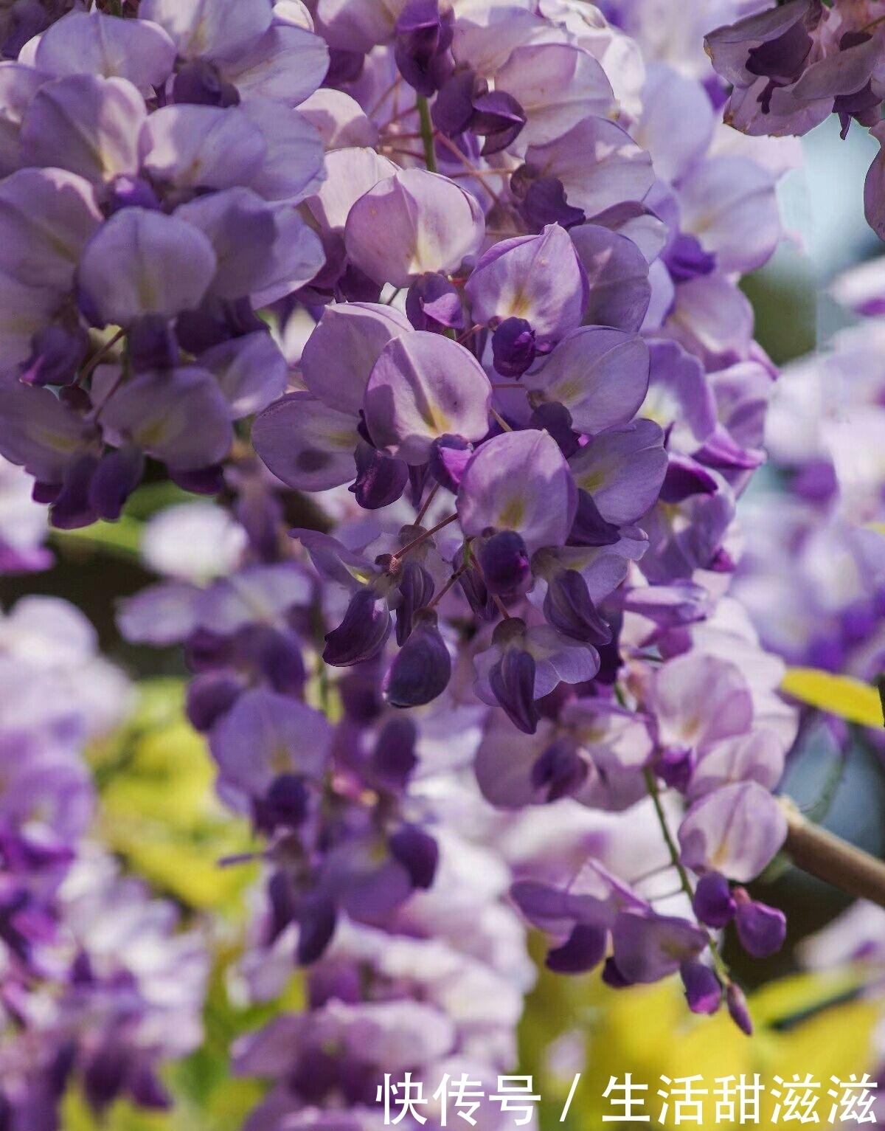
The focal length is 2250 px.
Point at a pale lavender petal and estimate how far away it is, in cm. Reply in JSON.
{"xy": [106, 49], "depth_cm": 32.6}
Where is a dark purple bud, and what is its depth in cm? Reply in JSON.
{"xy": [418, 665], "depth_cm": 33.5}
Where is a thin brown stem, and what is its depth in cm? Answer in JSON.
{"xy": [420, 541], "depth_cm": 34.2}
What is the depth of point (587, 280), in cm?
33.5
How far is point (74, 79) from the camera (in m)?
0.319
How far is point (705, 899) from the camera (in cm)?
40.3
